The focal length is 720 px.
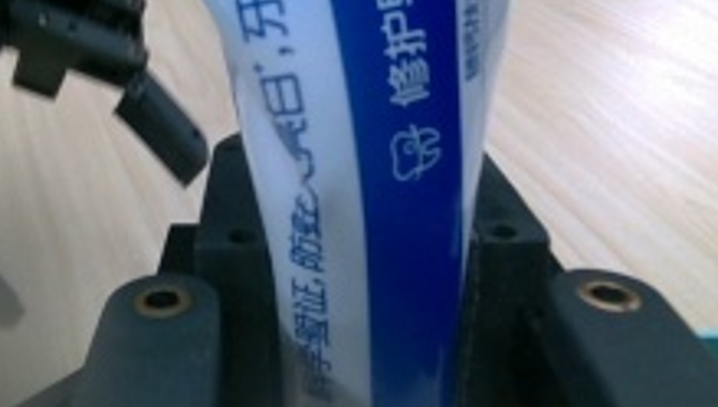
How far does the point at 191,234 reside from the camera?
88 millimetres

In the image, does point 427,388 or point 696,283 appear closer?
point 427,388

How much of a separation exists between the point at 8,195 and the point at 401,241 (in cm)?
37.2

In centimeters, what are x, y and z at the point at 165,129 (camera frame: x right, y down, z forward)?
(-6.9, -2.6, 24.5)

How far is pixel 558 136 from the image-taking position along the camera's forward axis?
390mm

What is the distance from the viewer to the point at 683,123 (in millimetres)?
393

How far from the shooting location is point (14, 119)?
431 millimetres

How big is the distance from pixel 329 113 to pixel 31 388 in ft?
0.938

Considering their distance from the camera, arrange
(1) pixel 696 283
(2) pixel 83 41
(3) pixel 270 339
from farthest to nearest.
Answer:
(1) pixel 696 283
(2) pixel 83 41
(3) pixel 270 339

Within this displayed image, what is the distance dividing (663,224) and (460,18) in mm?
313

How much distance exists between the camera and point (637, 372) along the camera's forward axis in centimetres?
6.5

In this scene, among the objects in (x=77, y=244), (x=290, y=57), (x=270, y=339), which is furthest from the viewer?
(x=77, y=244)

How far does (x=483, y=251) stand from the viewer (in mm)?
80

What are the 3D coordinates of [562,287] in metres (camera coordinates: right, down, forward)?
(0.021, 0.008, 0.078)

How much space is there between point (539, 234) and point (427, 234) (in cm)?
1.6

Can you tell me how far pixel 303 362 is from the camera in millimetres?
79

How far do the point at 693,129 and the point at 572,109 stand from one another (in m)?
0.060

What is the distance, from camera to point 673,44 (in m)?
0.441

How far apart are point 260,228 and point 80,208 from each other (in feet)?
1.061

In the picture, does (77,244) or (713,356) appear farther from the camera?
(77,244)

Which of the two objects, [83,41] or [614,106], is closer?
[83,41]

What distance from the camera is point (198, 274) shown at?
0.078 m

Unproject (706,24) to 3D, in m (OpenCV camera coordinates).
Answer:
(0.210, -0.110, 0.453)
